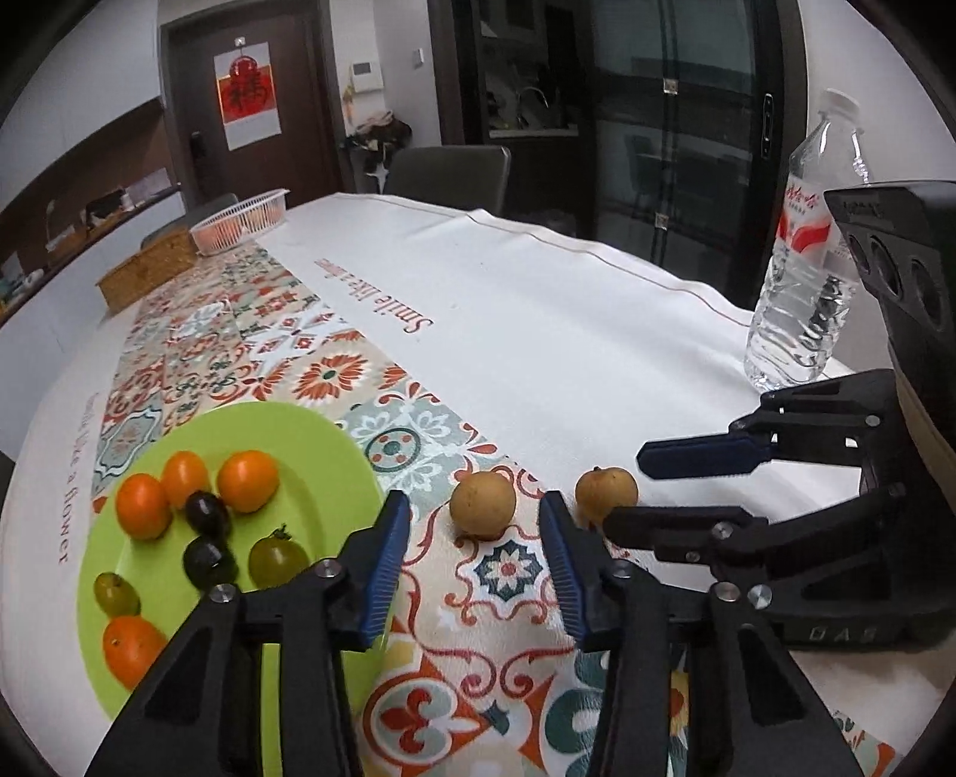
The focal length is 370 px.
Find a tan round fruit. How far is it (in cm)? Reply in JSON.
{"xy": [483, 502], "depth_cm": 14.5}
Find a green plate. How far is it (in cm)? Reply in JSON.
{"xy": [327, 497], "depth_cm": 15.9}
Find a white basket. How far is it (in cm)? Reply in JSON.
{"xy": [247, 219], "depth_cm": 63.0}
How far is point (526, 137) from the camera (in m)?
1.743
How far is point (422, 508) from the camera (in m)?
0.169
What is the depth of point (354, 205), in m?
0.698
